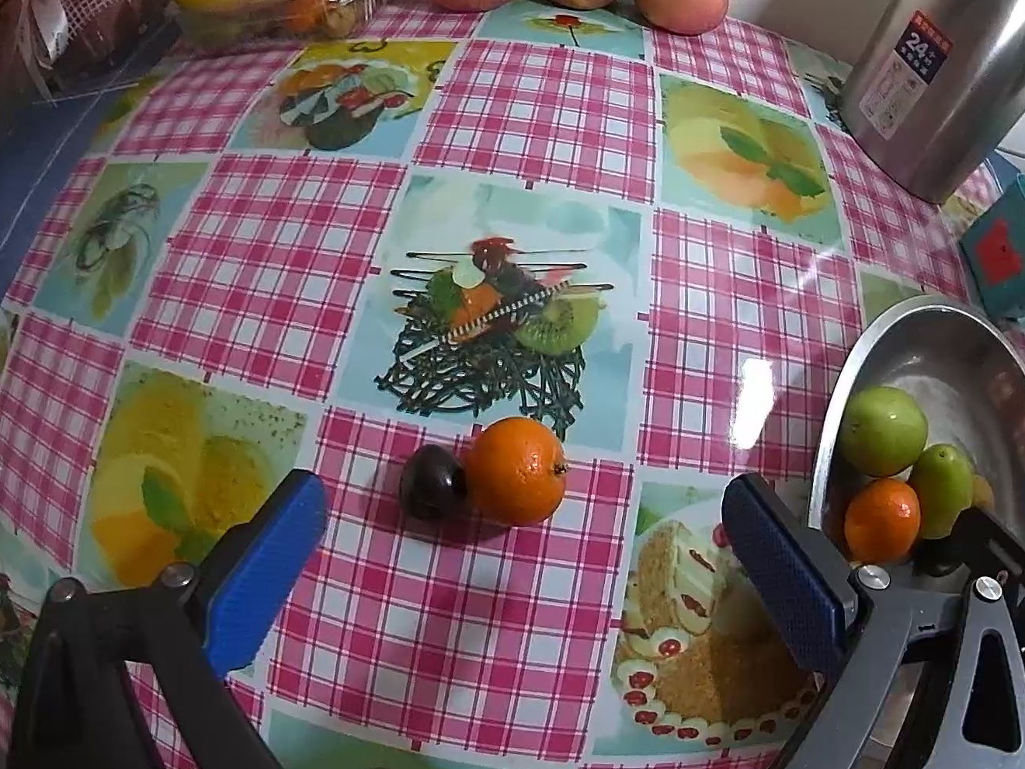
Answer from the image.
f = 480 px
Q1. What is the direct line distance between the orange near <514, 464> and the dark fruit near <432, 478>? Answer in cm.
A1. 2.8

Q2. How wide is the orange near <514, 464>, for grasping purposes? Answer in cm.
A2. 3.2

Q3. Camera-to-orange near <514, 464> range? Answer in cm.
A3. 14.1

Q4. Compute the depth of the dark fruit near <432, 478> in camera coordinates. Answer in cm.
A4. 14.8

